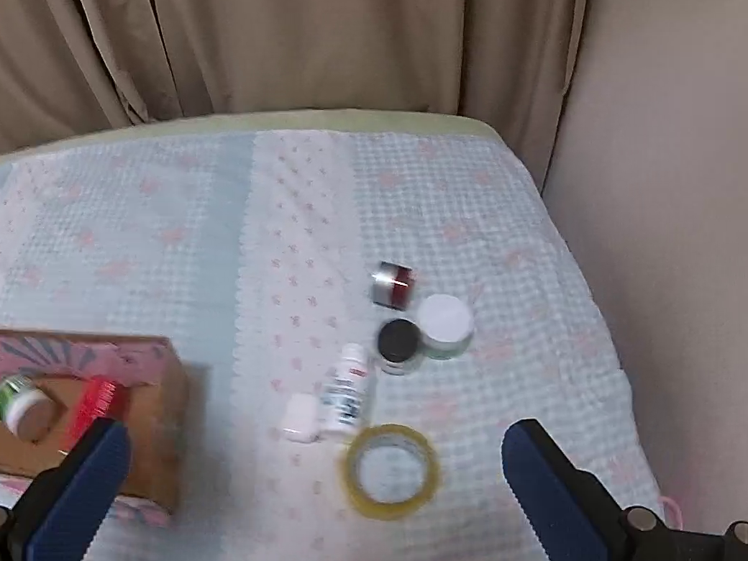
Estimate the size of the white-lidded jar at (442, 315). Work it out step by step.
True size ≈ 7.7 cm
Opposite edges: (434, 294), (457, 354)
Apparent size = sqrt((457 - 434)^2 + (354 - 294)^2) = 64 px
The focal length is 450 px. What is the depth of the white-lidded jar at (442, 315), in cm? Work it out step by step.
Depth = focal length * true size / apparent size = 450 * 7.7 / 64 = 54.1 cm
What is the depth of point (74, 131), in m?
0.93
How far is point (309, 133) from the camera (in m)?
0.81
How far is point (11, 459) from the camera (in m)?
0.43
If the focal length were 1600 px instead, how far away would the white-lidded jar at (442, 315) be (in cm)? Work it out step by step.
Depth = focal length * true size / apparent size = 1600 * 7.7 / 64 = 192.5 cm
